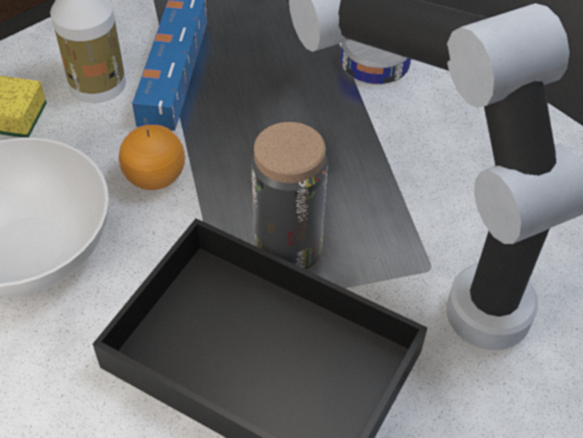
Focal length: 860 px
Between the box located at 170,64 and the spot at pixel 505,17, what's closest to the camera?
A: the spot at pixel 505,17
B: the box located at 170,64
A
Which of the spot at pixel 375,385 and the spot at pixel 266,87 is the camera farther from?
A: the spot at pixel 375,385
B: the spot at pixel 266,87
B
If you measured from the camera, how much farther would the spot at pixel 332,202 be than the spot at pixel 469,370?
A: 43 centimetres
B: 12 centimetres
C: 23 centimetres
B
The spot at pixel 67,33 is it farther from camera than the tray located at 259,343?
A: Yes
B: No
A
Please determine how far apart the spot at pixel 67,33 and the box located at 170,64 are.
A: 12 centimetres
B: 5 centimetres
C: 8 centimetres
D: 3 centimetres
A
